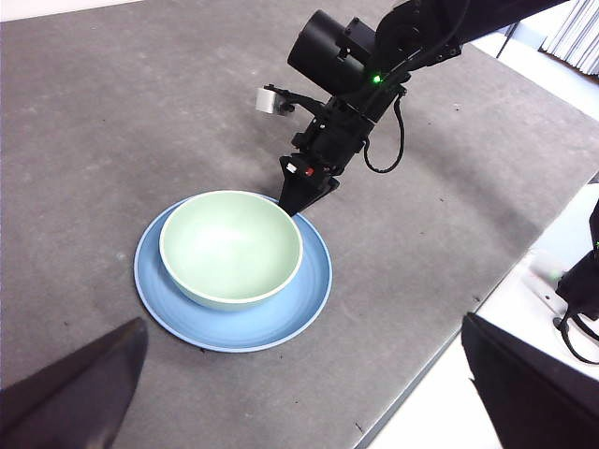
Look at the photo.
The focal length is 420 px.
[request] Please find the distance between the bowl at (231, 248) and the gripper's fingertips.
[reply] About 35.8 cm
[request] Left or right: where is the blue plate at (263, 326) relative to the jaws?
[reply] Left
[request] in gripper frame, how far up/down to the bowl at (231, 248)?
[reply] Down: 11.8 cm
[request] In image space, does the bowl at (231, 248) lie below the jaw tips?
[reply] No
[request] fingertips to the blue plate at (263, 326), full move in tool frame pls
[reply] Left: 4.4 cm / down: 17.0 cm / forward: 25.2 cm
